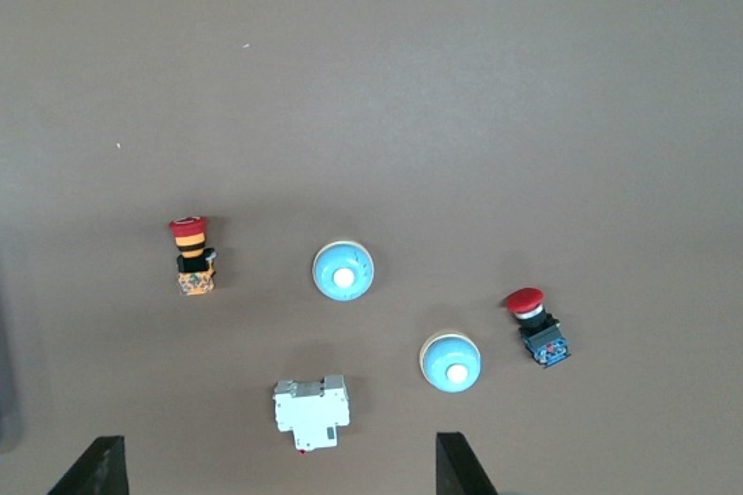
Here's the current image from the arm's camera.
### How far in the gripper's pointing direction does the red-capped button at (522, 300) lie beyond the fingertips? Round it.
0.38 metres

### Need to know: does aligning with the red-capped button at (522, 300) require a leftward move of the jaws?
No

